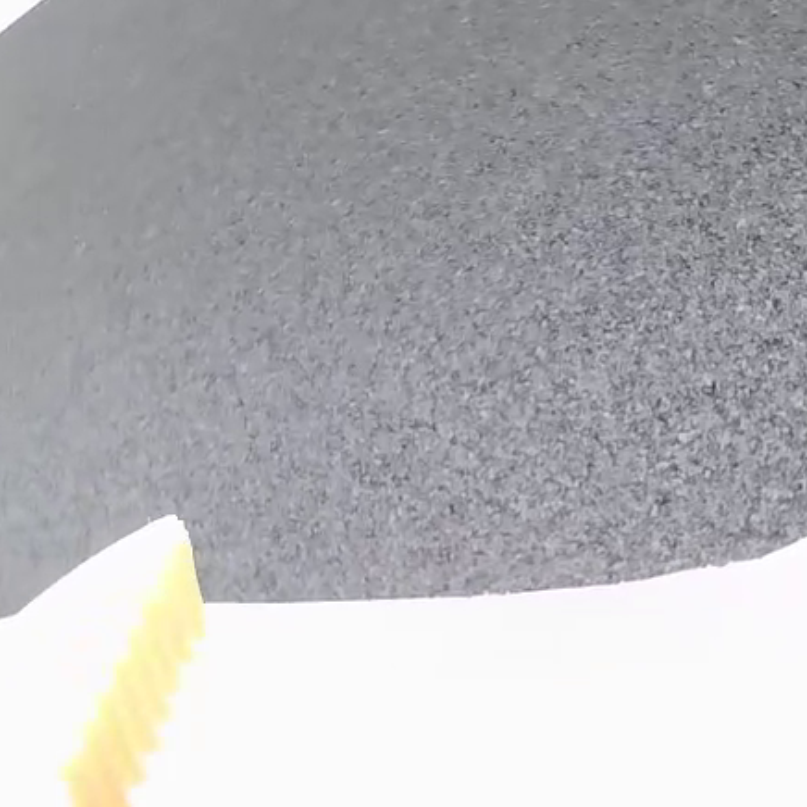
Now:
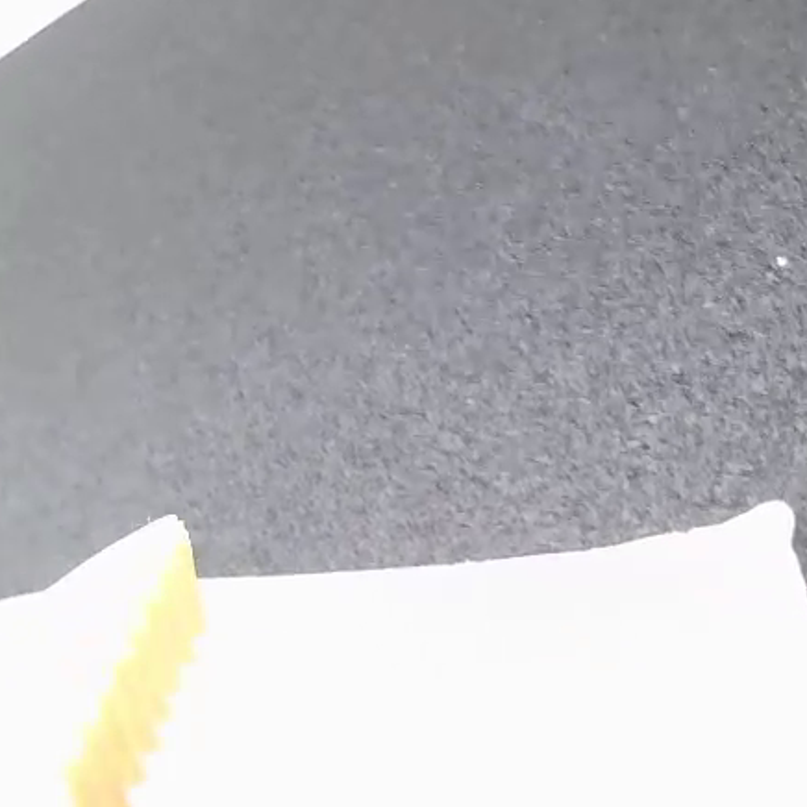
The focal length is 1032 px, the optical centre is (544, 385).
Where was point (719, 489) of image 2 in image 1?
[756, 518]
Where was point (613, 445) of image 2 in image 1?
[640, 466]
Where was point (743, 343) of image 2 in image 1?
[780, 352]
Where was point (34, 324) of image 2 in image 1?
[28, 322]
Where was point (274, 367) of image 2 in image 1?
[275, 372]
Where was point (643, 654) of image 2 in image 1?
[674, 697]
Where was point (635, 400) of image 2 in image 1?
[664, 415]
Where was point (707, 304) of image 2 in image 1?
[741, 307]
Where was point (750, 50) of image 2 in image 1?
[780, 19]
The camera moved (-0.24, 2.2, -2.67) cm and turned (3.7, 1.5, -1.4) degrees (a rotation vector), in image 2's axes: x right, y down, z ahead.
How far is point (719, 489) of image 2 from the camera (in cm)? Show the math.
Match in image 1: (756, 518)
Lens distortion: small
Without the rotation = (756, 518) rotated by (-3.7, -1.5, 1.4) degrees = (726, 590)
Disparity in y = 590 - 489 = 101 px
Pixels from centre = 590 - 385 = 205 px
Depth = (focal length * move down - pixels from centre * move ahead) / disparity = (1032 * 2.2 - 205 * (-2.67)) / 101 = (2270.4 - (-547.35)) / 101 = 2817.75 / 101 = 27.9 cm
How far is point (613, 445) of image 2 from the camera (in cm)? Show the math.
Match in image 1: (640, 466)
Lens distortion: small
Without the rotation = (640, 466) rotated by (-3.7, -1.5, 1.4) degrees = (611, 535)
Disparity in y = 535 - 445 = 90 px
Pixels from centre = 535 - 385 = 150 px
Depth = (focal length * move down - pixels from centre * move ahead) / disparity = (1032 * 2.2 - 150 * (-2.67)) / 90 = (2270.4 - (-400.5)) / 90 = 2670.9 / 90 = 29.7 cm
